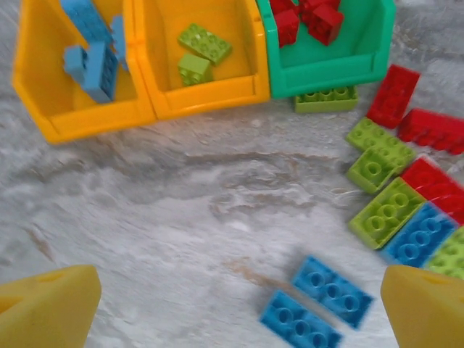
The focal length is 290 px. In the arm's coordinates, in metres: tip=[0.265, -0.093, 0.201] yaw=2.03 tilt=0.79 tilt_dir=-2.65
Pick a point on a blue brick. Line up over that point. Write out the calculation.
Blue brick: at (321, 283)
Where the gripper would land: (247, 278)
Offset right in the image ≈ 0.063 m
Offset up in the image ≈ -0.003 m
Image right, in the arm's axes = (cos(yaw), sin(yaw)) = (cos(2.03), sin(2.03)) = (-0.443, 0.896)
Image up, in the arm's axes = (-sin(yaw), cos(yaw)) = (-0.896, -0.443)
Move = offset right × image right + offset up × image up = 0.063 × (-0.443, 0.896) + (-0.003) × (-0.896, -0.443) = (-0.025, 0.058) m
Target = tip + move = (0.265, -0.093) + (-0.025, 0.058) = (0.240, -0.035) m
Distance to move = √((-0.025)² + 0.058²) = 0.063 m
Lined up already (within 0.02 m)? 0.063 ≥ 0.02, so no
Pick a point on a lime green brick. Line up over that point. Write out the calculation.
Lime green brick: at (382, 217)
Where the gripper would land: (247, 278)
Offset right in the image ≈ 0.124 m
Offset up in the image ≈ 0.052 m
Image right, in the arm's axes = (cos(yaw), sin(yaw)) = (cos(2.03), sin(2.03)) = (-0.443, 0.896)
Image up, in the arm's axes = (-sin(yaw), cos(yaw)) = (-0.896, -0.443)
Move = offset right × image right + offset up × image up = 0.124 × (-0.443, 0.896) + 0.052 × (-0.896, -0.443) = (-0.102, 0.088) m
Target = tip + move = (0.265, -0.093) + (-0.102, 0.088) = (0.163, -0.005) m
Distance to move = √((-0.102)² + 0.088²) = 0.135 m
Lined up already (within 0.02 m)? 0.135 ≥ 0.02, so no
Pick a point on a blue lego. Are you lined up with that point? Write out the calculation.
Blue lego: at (83, 14)
Where the gripper would land: (247, 278)
Offset right in the image ≈ -0.182 m
Offset up in the image ≈ 0.283 m
Image right, in the arm's axes = (cos(yaw), sin(yaw)) = (cos(2.03), sin(2.03)) = (-0.443, 0.896)
Image up, in the arm's axes = (-sin(yaw), cos(yaw)) = (-0.896, -0.443)
Move = offset right × image right + offset up × image up = -0.182 × (-0.443, 0.896) + 0.283 × (-0.896, -0.443) = (-0.173, -0.288) m
Target = tip + move = (0.265, -0.093) + (-0.173, -0.288) = (0.092, -0.381) m
Distance to move = √((-0.173)² + (-0.288)²) = 0.336 m
Lined up (within 0.02 m)? 0.336 ≥ 0.02, so no
